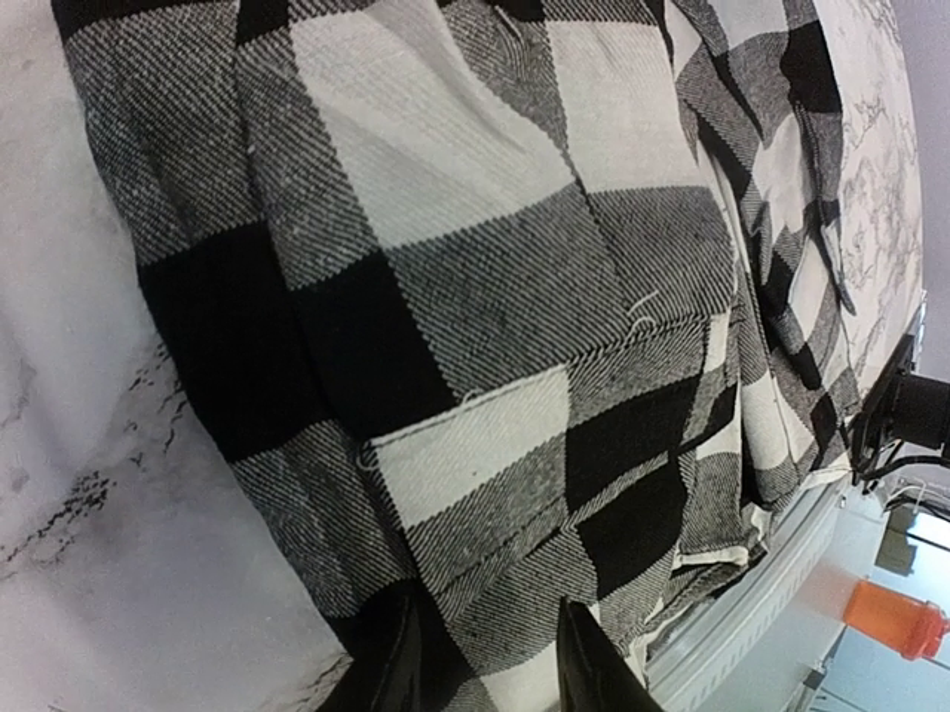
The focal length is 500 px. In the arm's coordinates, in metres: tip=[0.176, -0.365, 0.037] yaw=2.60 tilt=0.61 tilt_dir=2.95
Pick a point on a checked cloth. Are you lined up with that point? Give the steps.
Checked cloth: at (493, 288)
Spot straight below the gripper: (463, 601)
Error right in the picture ≈ 0.005 m
Error up in the picture ≈ 0.066 m
Picture right, in the arm's axes = (cos(yaw), sin(yaw)) = (cos(2.60), sin(2.60)) = (-0.857, 0.516)
Picture up, in the arm's axes = (-sin(yaw), cos(yaw)) = (-0.516, -0.857)
Move = error right × picture right + error up × picture up = 0.005 × (-0.857, 0.516) + 0.066 × (-0.516, -0.857) = (-0.038, -0.054) m
Goal = tip + move = (0.176, -0.365) + (-0.038, -0.054) = (0.138, -0.419) m
Length of the move = √((-0.038)² + (-0.054)²) = 0.066 m
Lined up (within 0.02 m)? 0.066 ≥ 0.02, so no
